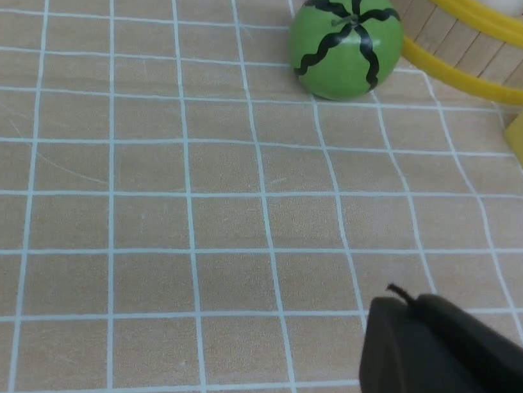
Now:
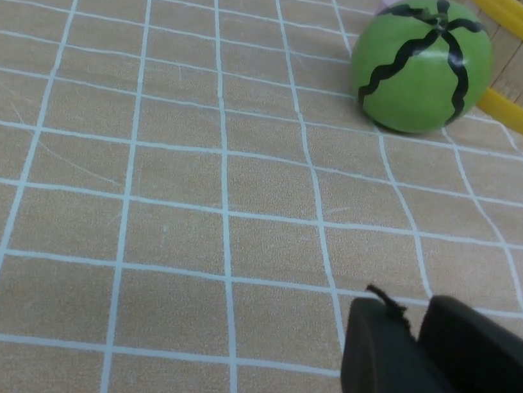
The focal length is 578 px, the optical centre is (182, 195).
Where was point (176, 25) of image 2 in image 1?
[138, 12]
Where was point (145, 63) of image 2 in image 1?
[114, 60]
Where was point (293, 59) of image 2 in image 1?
[243, 33]
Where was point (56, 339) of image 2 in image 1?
[73, 314]
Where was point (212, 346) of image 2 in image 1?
[183, 305]
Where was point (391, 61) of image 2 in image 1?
[315, 51]
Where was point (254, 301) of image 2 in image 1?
[212, 267]
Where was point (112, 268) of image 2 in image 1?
[106, 254]
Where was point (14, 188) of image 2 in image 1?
[25, 198]
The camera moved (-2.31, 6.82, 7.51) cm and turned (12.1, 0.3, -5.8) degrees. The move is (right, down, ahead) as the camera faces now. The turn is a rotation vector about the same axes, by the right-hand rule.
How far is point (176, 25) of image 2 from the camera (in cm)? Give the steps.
Same point in image 1: (138, 12)
Lens distortion: small
With the camera's turn undone = (138, 12) rotated by (-12.1, -0.3, 5.8) degrees = (149, 136)
Parallax in y = 136 - 25 = 111 px
Pixels from centre = 136 - 195 = -59 px
Depth = (focal length × move down - pixels from centre × move ahead) / parallax = (578 × 6.82 - (-59) × 7.51) / 111 = (3941.96 - (-443.09)) / 111 = 4385.05 / 111 = 39.5 cm
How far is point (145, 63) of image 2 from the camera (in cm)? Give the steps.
Same point in image 1: (114, 60)
Lens distortion: small
With the camera's turn undone = (114, 60) rotated by (-12.1, -0.3, 5.8) degrees = (120, 178)
Parallax in y = 178 - 63 = 115 px
Pixels from centre = 178 - 195 = -17 px
Depth = (focal length × move down - pixels from centre × move ahead) / parallax = (578 × 6.82 - (-17) × 7.51) / 115 = (3941.96 - (-127.67)) / 115 = 4069.63 / 115 = 35.4 cm
